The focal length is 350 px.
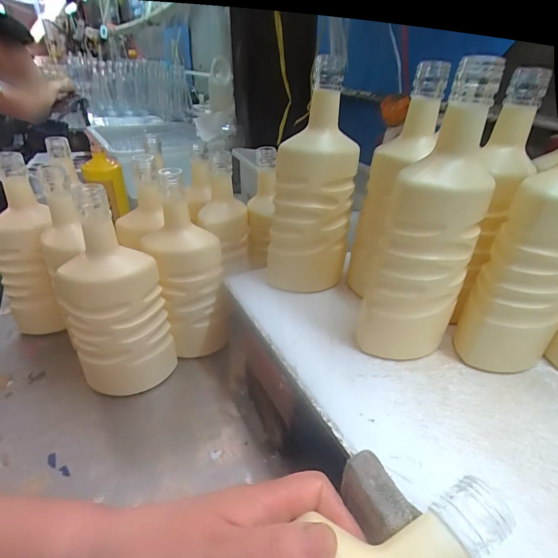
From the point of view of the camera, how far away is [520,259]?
28.8 cm

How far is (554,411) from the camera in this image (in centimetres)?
30.6

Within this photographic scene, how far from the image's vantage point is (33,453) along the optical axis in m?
0.378

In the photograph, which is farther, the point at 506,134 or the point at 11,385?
the point at 11,385

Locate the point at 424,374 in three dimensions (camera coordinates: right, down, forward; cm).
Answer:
(13.9, 9.1, 33.6)

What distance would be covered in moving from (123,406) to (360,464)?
329mm

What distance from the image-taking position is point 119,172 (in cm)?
74.9

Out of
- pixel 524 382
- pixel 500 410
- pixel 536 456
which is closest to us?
pixel 536 456

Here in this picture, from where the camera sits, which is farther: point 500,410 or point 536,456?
point 500,410

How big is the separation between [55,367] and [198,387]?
198 millimetres

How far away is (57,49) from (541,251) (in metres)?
2.409

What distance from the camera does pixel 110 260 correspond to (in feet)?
1.245

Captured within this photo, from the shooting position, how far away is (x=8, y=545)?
0.191m

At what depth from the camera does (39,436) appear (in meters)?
0.392

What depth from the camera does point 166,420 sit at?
0.424 metres

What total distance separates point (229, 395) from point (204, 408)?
0.037m

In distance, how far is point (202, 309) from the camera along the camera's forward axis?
475 millimetres

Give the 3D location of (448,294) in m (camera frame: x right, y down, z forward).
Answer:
(0.152, 0.014, 0.317)

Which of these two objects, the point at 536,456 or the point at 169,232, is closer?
the point at 536,456

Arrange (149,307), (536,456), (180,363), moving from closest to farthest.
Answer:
(536,456) < (149,307) < (180,363)

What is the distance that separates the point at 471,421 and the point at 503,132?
0.895 feet

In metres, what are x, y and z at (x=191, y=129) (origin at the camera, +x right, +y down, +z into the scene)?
(-0.298, -0.510, 1.197)

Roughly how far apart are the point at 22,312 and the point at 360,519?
1.719 ft
